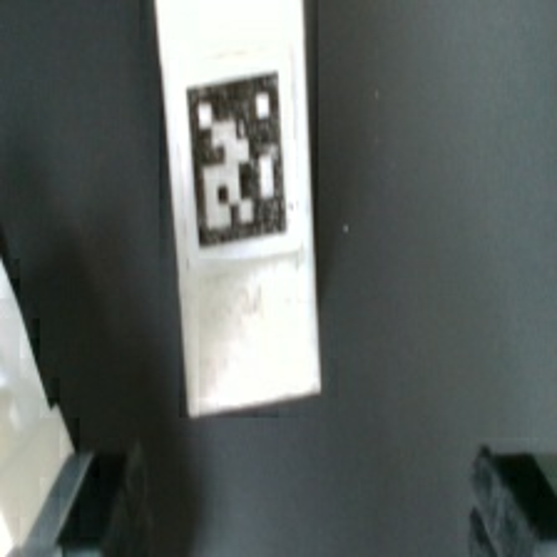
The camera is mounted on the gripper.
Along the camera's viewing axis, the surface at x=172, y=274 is 11.7 cm out.
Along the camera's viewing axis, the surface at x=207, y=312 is 8.6 cm out.
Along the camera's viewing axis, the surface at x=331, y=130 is 11.4 cm out.
